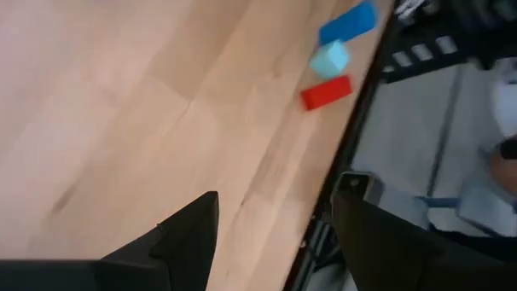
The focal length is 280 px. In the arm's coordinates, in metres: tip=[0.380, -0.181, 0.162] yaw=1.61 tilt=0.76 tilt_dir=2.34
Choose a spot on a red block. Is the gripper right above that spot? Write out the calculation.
Red block: pixel (330, 90)
Spot straight below the gripper: (150, 197)
Gap right in the picture ≈ 0.208 m
Gap up in the picture ≈ 0.133 m
Picture right, in the arm's axes = (cos(yaw), sin(yaw)) = (cos(1.61), sin(1.61)) = (-0.039, 0.999)
Picture up, in the arm's axes = (-sin(yaw), cos(yaw)) = (-0.999, -0.039)
Move = gap right · picture right + gap up · picture up = 0.208 · (-0.039, 0.999) + 0.133 · (-0.999, -0.039) = (-0.141, 0.203) m
Target = tip + move = (0.380, -0.181) + (-0.141, 0.203) = (0.239, 0.022) m
Distance to move = √((-0.141)² + 0.203²) = 0.247 m
Lined up (within 0.02 m)? 0.247 ≥ 0.02, so no
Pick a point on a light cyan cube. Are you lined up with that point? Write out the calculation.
Light cyan cube: pixel (330, 60)
Spot straight below the gripper: (150, 197)
Gap right in the picture ≈ 0.196 m
Gap up in the picture ≈ 0.165 m
Picture right, in the arm's axes = (cos(yaw), sin(yaw)) = (cos(1.61), sin(1.61)) = (-0.039, 0.999)
Picture up, in the arm's axes = (-sin(yaw), cos(yaw)) = (-0.999, -0.039)
Move = gap right · picture right + gap up · picture up = 0.196 · (-0.039, 0.999) + 0.165 · (-0.999, -0.039) = (-0.172, 0.189) m
Target = tip + move = (0.380, -0.181) + (-0.172, 0.189) = (0.208, 0.008) m
Distance to move = √((-0.172)² + 0.189²) = 0.256 m
Lined up (within 0.02 m)? 0.256 ≥ 0.02, so no
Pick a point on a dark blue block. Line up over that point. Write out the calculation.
Dark blue block: pixel (355, 22)
Spot straight below the gripper: (150, 197)
Gap right in the picture ≈ 0.200 m
Gap up in the picture ≈ 0.199 m
Picture right, in the arm's axes = (cos(yaw), sin(yaw)) = (cos(1.61), sin(1.61)) = (-0.039, 0.999)
Picture up, in the arm's axes = (-sin(yaw), cos(yaw)) = (-0.999, -0.039)
Move = gap right · picture right + gap up · picture up = 0.200 · (-0.039, 0.999) + 0.199 · (-0.999, -0.039) = (-0.207, 0.192) m
Target = tip + move = (0.380, -0.181) + (-0.207, 0.192) = (0.173, 0.011) m
Distance to move = √((-0.207)² + 0.192²) = 0.282 m
Already lined up (within 0.02 m)? 0.282 ≥ 0.02, so no
